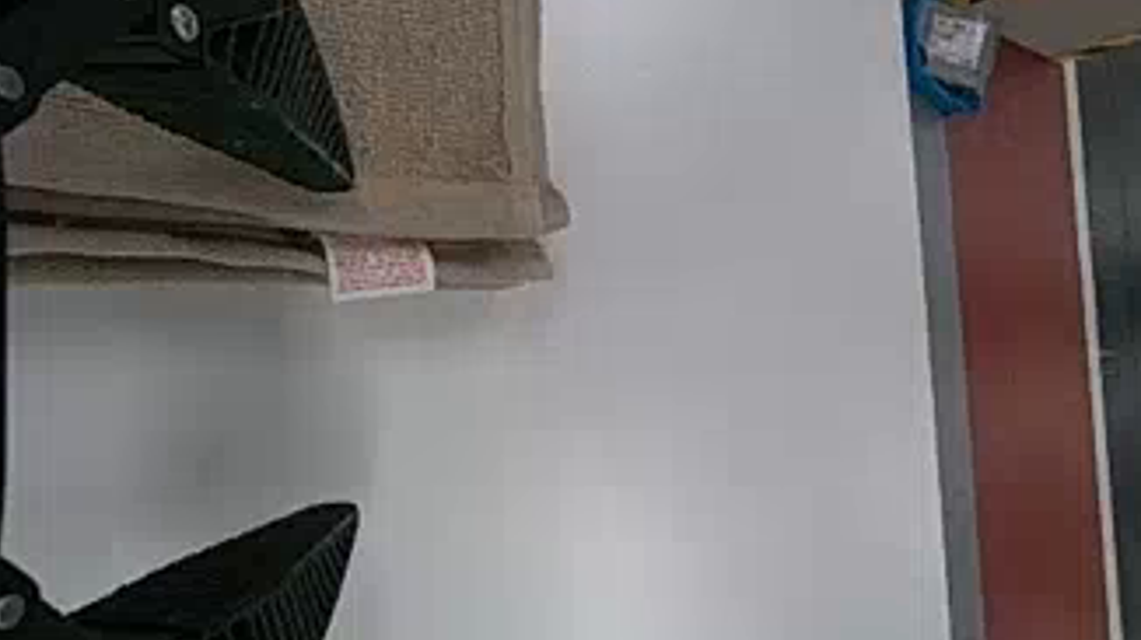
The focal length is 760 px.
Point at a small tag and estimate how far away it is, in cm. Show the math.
Location: (379, 267)
Opposite edges: (330, 271), (431, 260)
Size in the image = √((431 − 330)² + (271 − 260)²) = 102 px
Actual size ≈ 2.9 cm
Depth = focal length × actual size ÷ size in the image = 760 × 2.9 ÷ 102 = 21.6 cm
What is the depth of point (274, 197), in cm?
20.4
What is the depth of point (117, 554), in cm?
18.3
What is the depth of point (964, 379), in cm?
201.4
